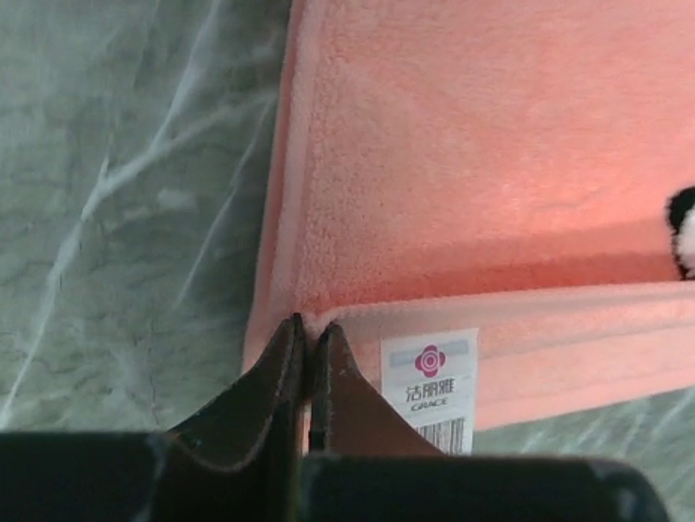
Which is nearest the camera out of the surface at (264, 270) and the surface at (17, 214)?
surface at (17, 214)
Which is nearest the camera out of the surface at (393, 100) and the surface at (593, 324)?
surface at (393, 100)
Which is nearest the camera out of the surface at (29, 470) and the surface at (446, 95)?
surface at (29, 470)
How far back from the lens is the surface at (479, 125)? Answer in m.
0.162
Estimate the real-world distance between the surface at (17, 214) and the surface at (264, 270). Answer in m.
0.061
